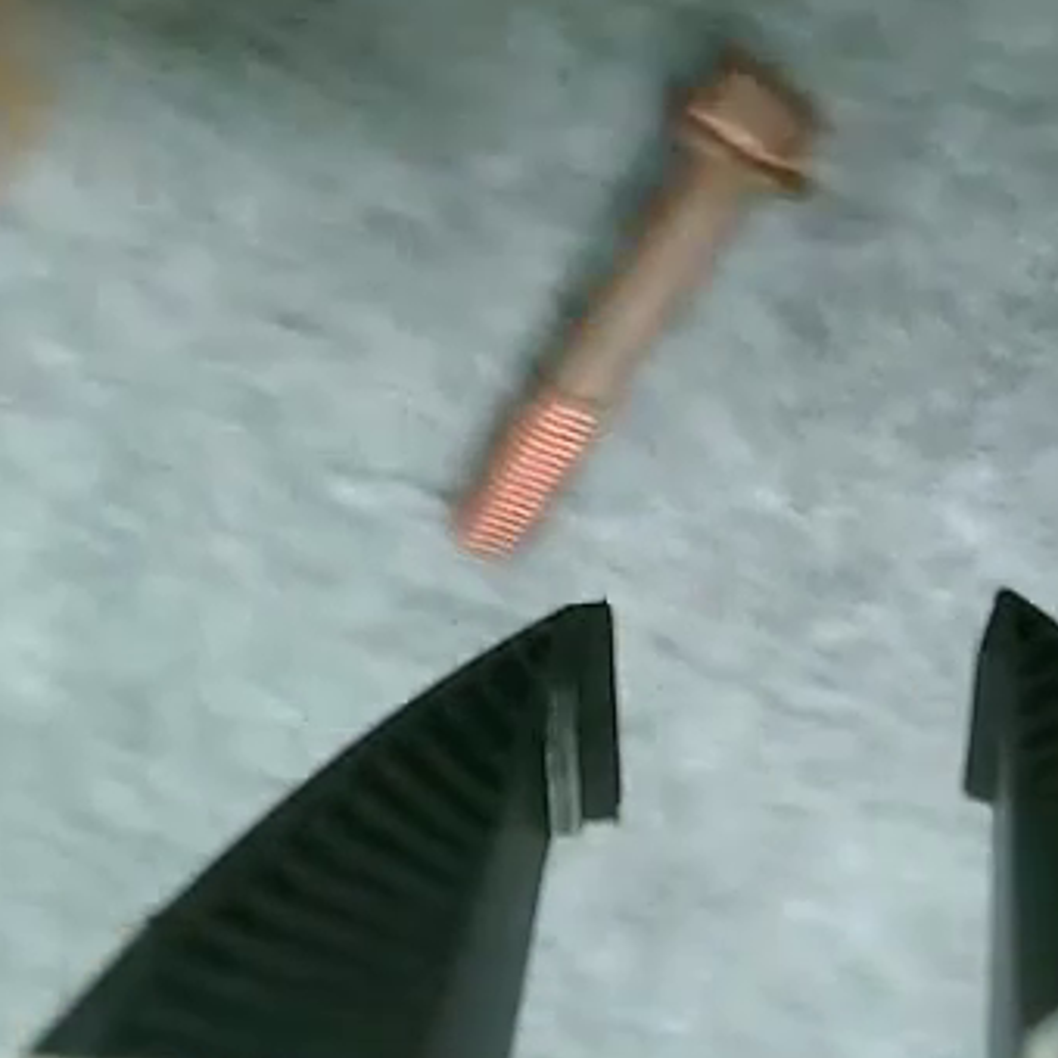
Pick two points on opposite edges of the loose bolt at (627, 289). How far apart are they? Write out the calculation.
Physical size ≈ 6.5 cm
Edges: (485, 467), (788, 91)
Apparent size = √((788 − 485)² + (467 − 91)²) = 483 px
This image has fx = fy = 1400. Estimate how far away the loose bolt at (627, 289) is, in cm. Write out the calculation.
Depth = focal length × physical size ÷ apparent size = 1400 × 6.5 ÷ 483 = 18.8 cm
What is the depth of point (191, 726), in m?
0.209
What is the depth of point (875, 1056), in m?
0.229
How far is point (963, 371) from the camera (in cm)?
18.5
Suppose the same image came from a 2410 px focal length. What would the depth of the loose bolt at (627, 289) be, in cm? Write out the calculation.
Depth = focal length × physical size ÷ apparent size = 2410 × 6.5 ÷ 483 = 32.4 cm
